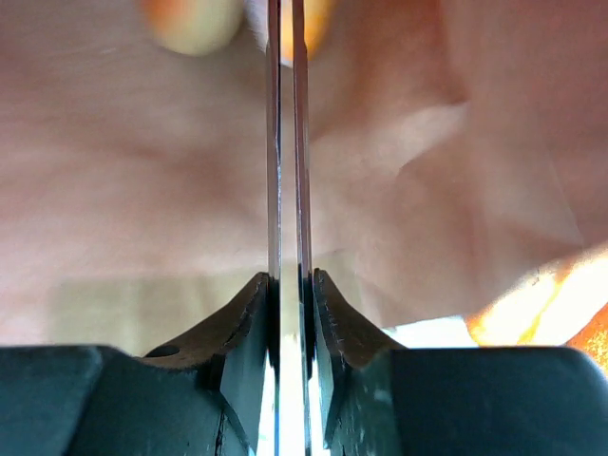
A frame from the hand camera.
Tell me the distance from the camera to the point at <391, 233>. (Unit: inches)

9.3 in from the camera.

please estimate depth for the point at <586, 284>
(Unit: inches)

It's 9.1 in away.

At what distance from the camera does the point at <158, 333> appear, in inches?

Somewhere near 10.0 in.

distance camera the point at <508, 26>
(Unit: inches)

That's 8.9 in.

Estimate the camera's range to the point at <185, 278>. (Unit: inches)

Depth: 9.8 in.

